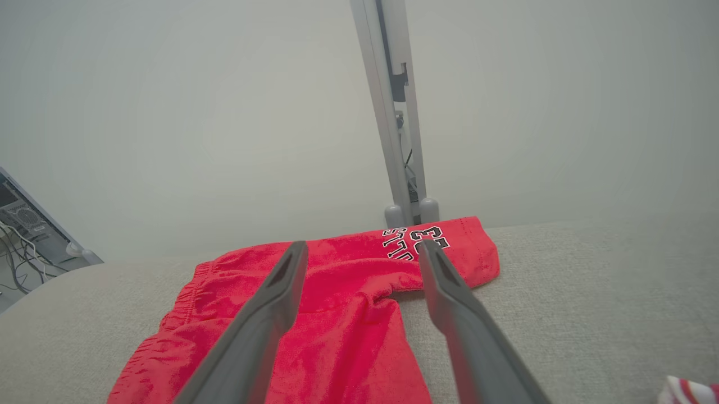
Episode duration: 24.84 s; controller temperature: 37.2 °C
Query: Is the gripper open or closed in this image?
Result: The gripper is open.
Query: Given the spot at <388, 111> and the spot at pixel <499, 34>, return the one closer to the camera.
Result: The spot at pixel <499, 34>.
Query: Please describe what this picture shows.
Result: The picture shows a red cloth item with dark, white-edged lettering lying on a pale grey surface beneath two gripper fingers, with a metal post and a plain pale backdrop behind it.
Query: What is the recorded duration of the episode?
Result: The recorded duration of the episode is 24.84 s.
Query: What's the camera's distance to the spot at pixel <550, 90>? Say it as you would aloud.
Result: Forty-two centimetres.
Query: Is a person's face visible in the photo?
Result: No, it is not.
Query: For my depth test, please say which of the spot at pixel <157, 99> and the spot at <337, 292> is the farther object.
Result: The spot at pixel <157, 99>.
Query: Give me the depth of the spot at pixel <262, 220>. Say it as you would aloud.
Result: Sixty-seven centimetres.
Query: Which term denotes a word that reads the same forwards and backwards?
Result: Such a word is called a palindrome.
